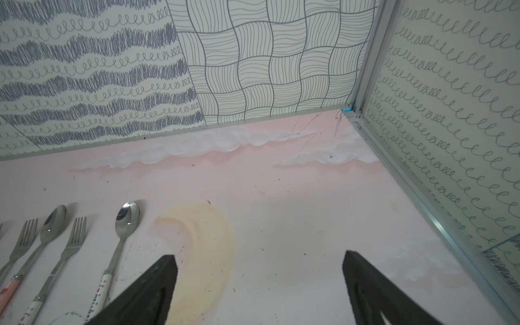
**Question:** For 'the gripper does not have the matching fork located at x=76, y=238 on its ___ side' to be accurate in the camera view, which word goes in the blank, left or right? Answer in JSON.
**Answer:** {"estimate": "right"}

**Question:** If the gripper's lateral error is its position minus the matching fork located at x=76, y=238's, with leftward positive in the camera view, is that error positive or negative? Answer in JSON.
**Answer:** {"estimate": "negative"}

